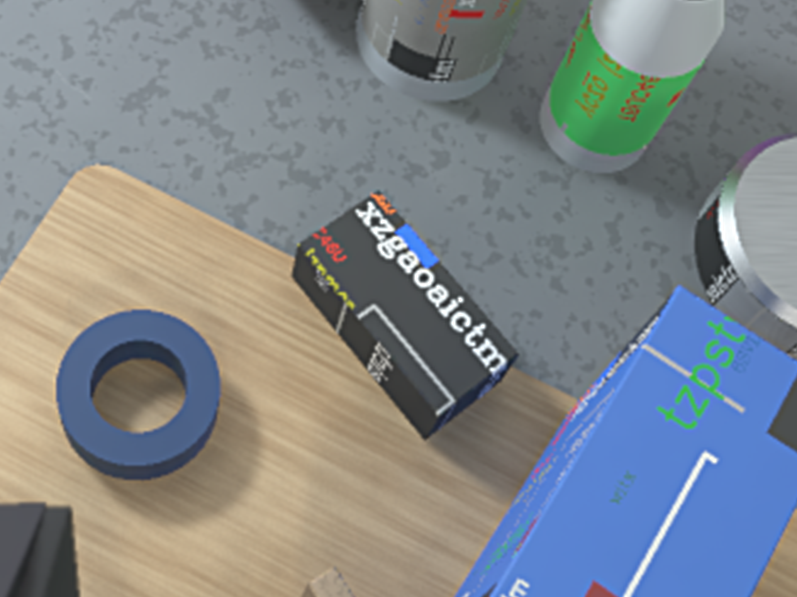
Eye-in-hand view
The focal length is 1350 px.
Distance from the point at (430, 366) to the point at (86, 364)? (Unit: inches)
4.5

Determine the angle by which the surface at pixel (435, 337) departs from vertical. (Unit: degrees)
90

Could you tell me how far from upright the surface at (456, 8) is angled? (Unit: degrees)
0

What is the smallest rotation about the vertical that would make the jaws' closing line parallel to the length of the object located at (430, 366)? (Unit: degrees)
52

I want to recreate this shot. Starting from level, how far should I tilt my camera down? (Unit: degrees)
66

